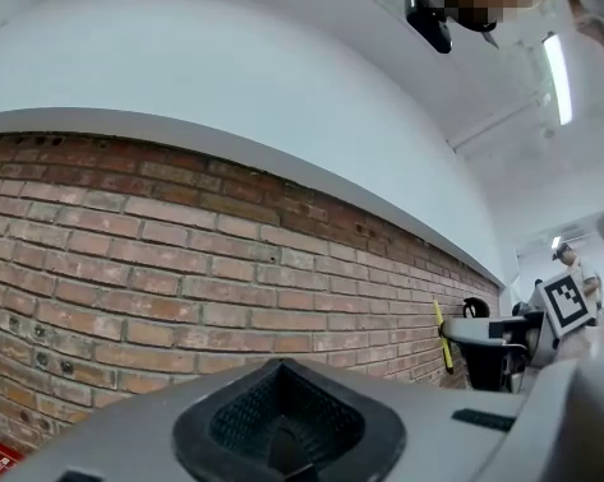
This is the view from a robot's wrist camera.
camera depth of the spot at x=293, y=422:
7.9 centimeters
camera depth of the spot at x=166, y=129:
36.4 centimeters
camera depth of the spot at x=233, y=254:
46.6 centimeters
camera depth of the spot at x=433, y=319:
88.1 centimeters
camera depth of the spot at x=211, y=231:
45.6 centimeters
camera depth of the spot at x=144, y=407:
3.9 centimeters
